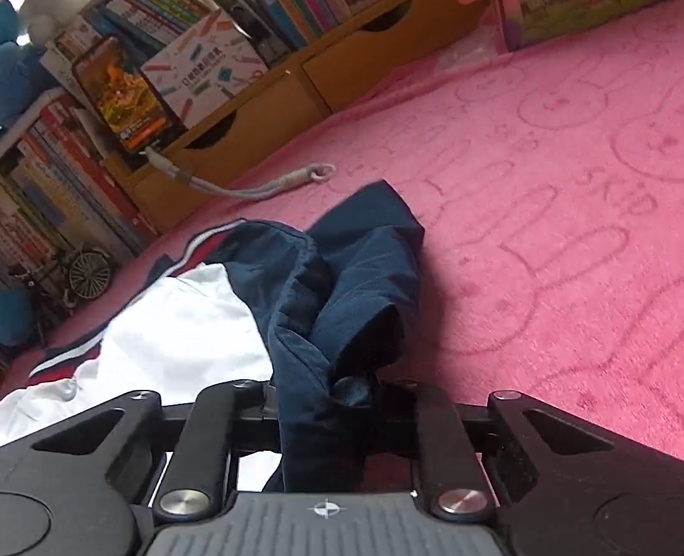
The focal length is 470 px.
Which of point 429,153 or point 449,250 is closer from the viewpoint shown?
point 449,250

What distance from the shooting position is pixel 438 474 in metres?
0.067

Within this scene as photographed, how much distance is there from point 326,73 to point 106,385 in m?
0.396

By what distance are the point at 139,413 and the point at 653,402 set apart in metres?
0.143

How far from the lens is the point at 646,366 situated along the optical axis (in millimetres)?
133

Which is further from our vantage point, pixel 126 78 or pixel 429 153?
pixel 126 78

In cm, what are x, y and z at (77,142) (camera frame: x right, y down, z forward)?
(-30.6, -15.4, 47.2)

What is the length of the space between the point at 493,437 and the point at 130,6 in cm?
59.8

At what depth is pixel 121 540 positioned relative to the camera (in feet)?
0.155

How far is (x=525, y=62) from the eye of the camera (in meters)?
0.351

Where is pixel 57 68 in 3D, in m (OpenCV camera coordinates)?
(-0.357, -0.260, 0.476)

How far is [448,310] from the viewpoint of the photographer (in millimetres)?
209

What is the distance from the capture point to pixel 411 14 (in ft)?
1.542

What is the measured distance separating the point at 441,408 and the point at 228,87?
1.566 ft

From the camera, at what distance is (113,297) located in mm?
507

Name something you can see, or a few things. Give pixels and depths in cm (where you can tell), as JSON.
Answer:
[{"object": "pink rabbit-print blanket", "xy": [632, 226], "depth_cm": 17.7}, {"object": "white cable", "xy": [293, 179]}, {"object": "navy sleeve", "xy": [347, 282]}]

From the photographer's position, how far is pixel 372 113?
1.513 feet

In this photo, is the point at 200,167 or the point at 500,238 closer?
the point at 500,238
